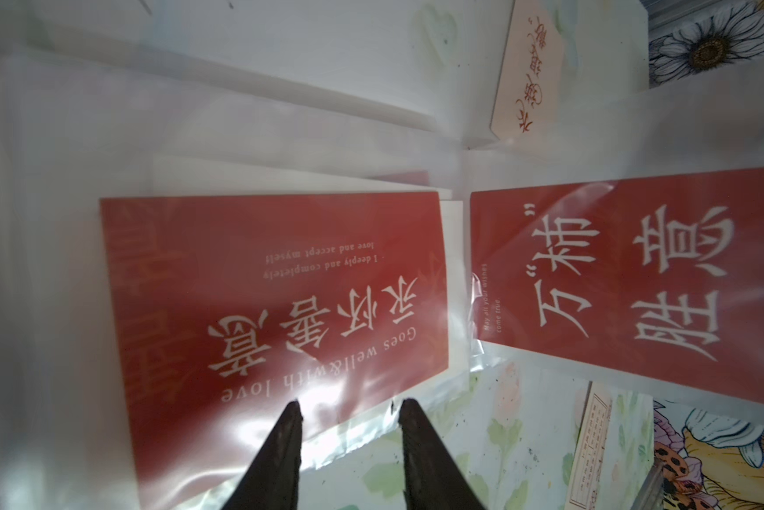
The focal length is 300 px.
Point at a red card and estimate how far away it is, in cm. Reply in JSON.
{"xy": [276, 288], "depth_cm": 11.4}
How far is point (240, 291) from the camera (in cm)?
10.7
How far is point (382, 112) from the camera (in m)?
0.163
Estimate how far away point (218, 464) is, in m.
0.105
